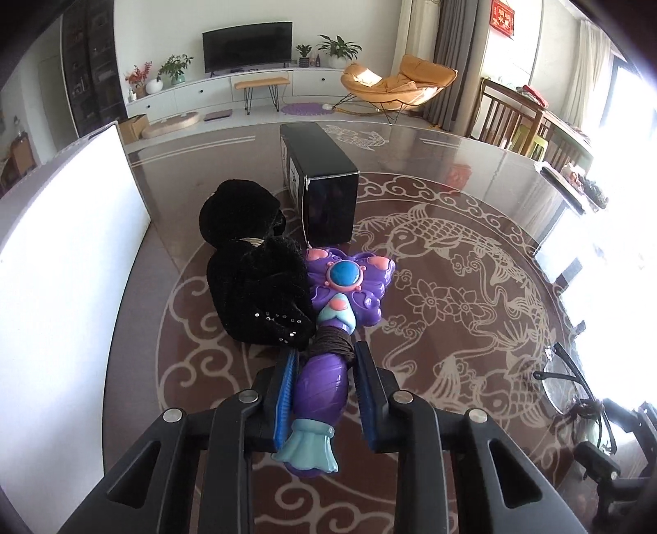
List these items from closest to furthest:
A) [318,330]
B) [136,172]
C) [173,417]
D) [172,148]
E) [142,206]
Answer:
[173,417]
[318,330]
[142,206]
[136,172]
[172,148]

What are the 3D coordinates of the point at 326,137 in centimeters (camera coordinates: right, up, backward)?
(0.3, 10.3, -15.6)

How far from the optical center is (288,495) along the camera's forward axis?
84 mm

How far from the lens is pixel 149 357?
0.382 feet

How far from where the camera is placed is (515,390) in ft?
0.372

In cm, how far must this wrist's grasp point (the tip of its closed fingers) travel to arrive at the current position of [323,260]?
4.8

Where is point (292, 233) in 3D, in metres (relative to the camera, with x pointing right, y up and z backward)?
(-0.021, 0.037, -0.178)

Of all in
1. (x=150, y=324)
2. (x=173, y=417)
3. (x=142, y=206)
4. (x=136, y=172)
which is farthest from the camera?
(x=136, y=172)

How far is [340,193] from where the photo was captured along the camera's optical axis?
0.139 meters

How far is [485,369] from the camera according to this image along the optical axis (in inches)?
4.85

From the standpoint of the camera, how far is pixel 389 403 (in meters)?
0.072

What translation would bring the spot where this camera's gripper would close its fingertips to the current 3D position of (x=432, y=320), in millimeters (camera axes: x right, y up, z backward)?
(67, 13, -12)

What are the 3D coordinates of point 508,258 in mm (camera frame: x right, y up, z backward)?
(167, 24, -181)

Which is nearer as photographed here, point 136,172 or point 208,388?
point 208,388

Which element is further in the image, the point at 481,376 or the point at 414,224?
the point at 414,224

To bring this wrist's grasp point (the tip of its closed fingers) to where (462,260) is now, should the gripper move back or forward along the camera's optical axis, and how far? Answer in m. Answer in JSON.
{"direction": "forward", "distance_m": 0.044}

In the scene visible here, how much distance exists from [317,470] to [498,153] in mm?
575

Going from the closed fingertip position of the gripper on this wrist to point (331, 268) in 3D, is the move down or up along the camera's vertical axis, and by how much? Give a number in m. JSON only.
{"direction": "up", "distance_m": 0.043}

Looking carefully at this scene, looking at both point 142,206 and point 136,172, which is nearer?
point 142,206

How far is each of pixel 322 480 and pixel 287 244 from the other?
0.379 feet

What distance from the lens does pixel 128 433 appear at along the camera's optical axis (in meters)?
0.088

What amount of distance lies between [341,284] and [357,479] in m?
0.093

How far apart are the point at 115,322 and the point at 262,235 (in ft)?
0.401

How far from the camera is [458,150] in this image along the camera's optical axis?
0.326 metres

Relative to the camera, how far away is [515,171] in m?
0.326

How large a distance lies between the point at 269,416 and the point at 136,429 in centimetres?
9.4

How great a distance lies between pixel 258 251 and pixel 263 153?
19.3 cm
